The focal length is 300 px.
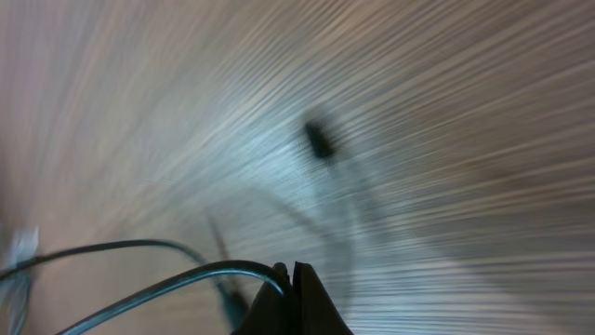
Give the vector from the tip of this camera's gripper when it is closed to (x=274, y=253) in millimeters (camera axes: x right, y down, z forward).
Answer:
(-10, 12, 67)

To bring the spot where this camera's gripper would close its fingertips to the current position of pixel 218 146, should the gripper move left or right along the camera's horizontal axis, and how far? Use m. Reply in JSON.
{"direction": "left", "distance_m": 0.044}

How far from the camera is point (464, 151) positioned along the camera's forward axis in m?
0.100

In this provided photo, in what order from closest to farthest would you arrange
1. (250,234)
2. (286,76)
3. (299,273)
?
(299,273)
(286,76)
(250,234)

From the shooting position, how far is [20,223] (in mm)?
581

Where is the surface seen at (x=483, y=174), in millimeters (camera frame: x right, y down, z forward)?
(62, 2, 97)

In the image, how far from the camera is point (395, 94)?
0.110 meters

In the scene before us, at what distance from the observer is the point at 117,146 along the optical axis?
261 millimetres

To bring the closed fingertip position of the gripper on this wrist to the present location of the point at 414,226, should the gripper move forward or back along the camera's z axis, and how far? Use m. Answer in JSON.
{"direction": "forward", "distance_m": 0.019}

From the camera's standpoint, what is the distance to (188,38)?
178mm

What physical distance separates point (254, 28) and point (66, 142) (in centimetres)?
31.3

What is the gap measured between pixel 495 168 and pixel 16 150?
674 mm

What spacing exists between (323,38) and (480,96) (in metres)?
0.064

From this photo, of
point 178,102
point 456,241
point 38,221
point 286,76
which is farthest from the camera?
point 38,221

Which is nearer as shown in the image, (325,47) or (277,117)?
(325,47)

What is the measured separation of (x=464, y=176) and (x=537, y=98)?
3.0 centimetres

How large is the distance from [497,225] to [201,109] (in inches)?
6.19

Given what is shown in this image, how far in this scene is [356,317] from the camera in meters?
0.137

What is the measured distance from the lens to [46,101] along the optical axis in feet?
1.187

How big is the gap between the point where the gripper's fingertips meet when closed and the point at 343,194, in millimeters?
47

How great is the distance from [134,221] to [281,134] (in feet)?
0.618

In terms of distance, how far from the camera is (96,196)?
12.21 inches

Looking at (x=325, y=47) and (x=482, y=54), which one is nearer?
(x=482, y=54)

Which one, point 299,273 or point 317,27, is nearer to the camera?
point 299,273

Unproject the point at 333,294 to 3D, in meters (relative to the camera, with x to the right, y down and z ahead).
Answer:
(0.018, 0.060, 0.142)

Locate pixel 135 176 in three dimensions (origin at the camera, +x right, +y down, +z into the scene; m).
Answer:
(-0.132, 0.008, 0.248)

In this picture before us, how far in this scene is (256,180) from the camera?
0.162m
